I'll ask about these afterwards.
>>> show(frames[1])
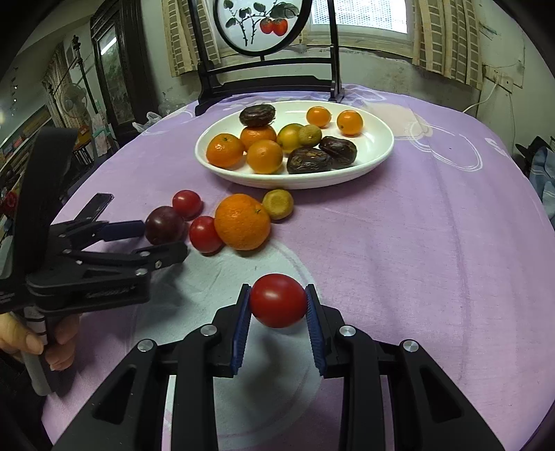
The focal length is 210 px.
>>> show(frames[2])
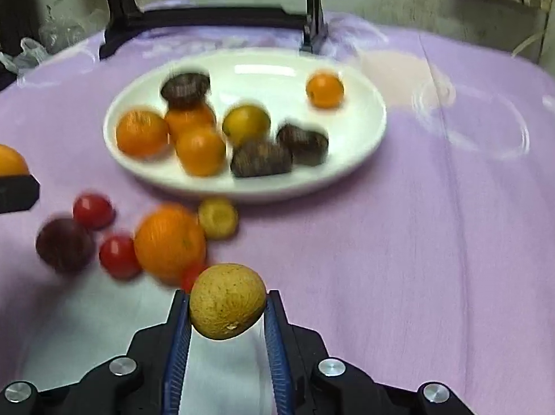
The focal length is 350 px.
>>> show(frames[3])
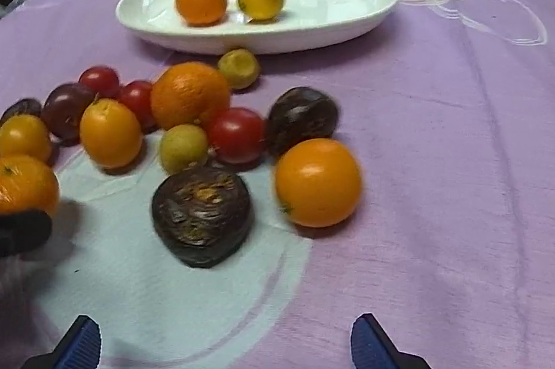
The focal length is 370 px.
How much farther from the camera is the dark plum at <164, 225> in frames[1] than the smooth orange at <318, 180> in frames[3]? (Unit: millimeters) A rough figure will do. 27 mm
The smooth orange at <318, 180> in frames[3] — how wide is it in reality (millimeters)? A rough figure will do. 36 mm
